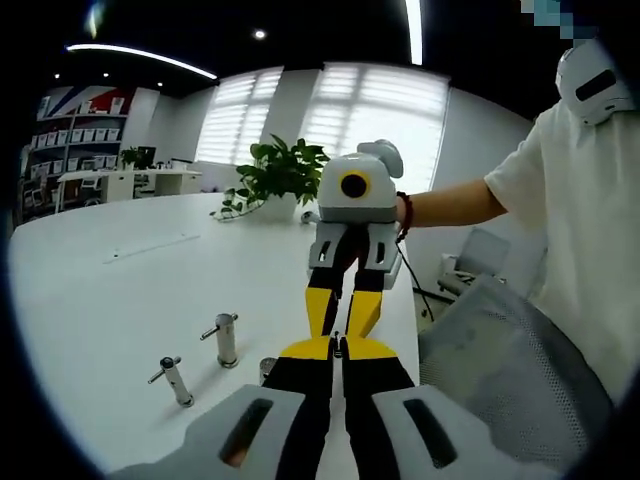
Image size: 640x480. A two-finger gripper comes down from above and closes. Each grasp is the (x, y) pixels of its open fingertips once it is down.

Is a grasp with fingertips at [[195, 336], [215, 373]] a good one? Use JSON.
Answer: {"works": true}

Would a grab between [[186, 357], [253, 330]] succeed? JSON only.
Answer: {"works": true}

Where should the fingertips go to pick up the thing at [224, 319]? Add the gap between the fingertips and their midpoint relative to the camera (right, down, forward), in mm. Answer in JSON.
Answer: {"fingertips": [[195, 352], [244, 332]], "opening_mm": 64, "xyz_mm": [-116, 102, 178]}

